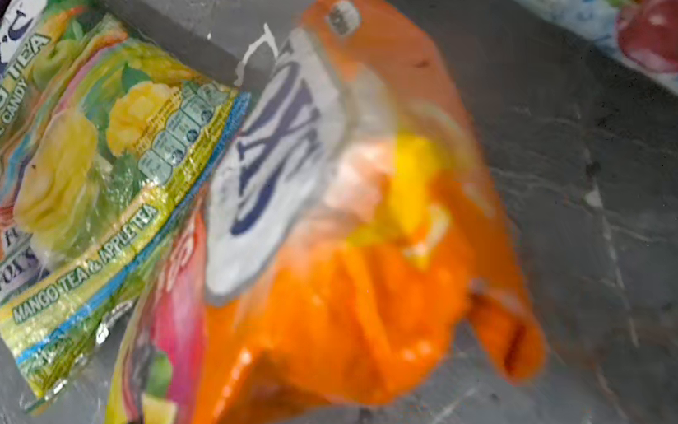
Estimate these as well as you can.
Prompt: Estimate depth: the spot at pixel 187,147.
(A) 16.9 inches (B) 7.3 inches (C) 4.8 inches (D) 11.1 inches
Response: B

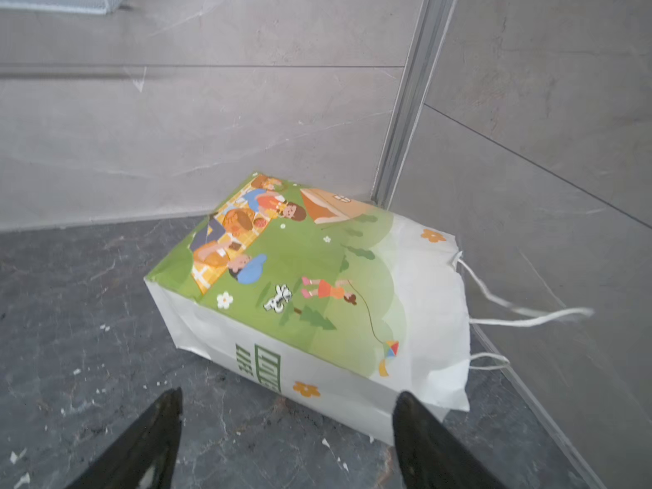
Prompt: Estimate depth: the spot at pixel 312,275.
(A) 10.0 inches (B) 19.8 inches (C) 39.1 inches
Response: A

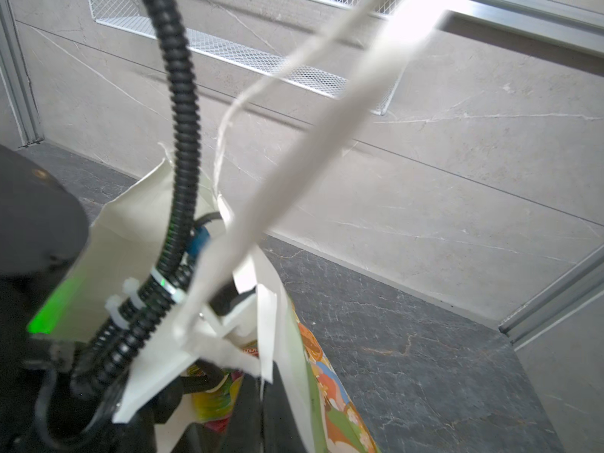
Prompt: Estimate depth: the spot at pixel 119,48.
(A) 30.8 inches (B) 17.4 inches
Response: B

